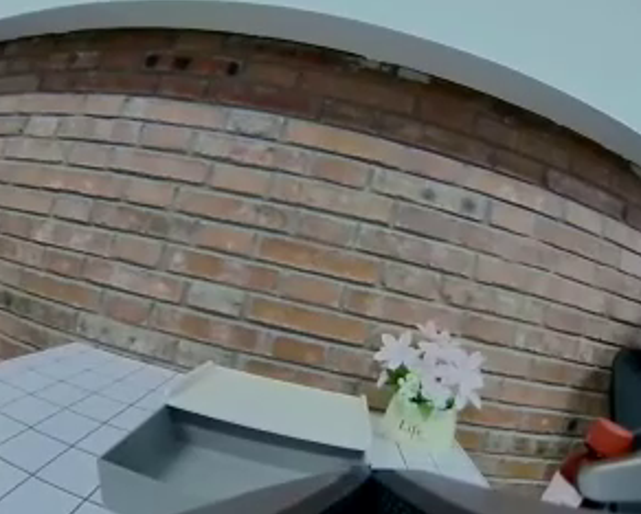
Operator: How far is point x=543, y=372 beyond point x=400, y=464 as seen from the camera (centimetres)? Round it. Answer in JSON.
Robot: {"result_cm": 18}
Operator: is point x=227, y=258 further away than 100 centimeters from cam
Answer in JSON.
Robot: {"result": false}
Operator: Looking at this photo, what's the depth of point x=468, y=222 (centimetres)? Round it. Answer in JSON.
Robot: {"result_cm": 62}
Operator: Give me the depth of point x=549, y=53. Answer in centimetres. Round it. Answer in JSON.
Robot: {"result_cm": 49}
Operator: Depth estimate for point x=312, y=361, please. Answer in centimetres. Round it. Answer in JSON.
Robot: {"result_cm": 61}
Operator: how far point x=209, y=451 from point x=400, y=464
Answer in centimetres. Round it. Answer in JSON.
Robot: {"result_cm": 27}
